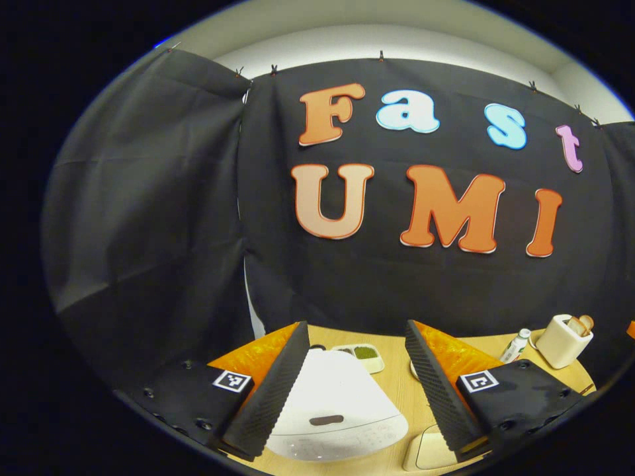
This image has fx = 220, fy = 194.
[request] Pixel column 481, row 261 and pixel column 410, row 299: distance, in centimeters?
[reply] 31.7 centimeters
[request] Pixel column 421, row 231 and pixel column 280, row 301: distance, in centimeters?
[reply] 73.6 centimeters
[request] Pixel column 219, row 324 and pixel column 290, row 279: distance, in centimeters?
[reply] 41.8 centimeters
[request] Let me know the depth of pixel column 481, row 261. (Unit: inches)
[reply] 22.9 inches
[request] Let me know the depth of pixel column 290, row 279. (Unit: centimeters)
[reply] 95.7 centimeters
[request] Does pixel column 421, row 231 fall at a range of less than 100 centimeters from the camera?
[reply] yes
